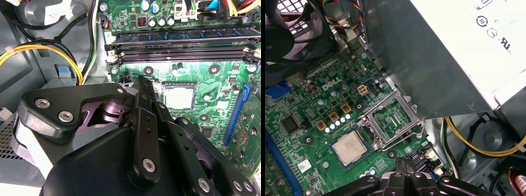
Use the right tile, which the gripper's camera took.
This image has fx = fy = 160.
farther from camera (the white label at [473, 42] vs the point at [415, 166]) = point at [415, 166]
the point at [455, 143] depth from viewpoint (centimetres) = 22.8
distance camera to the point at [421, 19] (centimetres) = 8.7
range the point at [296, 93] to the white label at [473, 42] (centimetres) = 21.3
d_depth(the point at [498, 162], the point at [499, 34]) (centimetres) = 13.7
